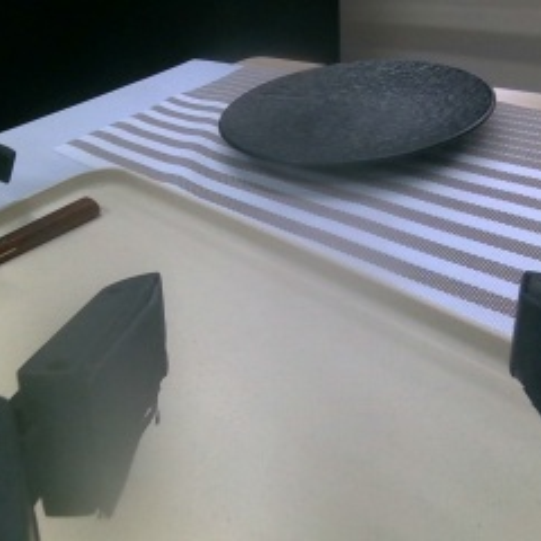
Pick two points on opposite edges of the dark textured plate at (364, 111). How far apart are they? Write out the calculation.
True size ≈ 20.1 cm
Edges: (219, 127), (495, 97)
Size in the image = √((495 − 219)² + (127 − 97)²) = 278 px
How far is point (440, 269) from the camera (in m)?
0.24
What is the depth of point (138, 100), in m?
0.53
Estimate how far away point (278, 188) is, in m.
0.33
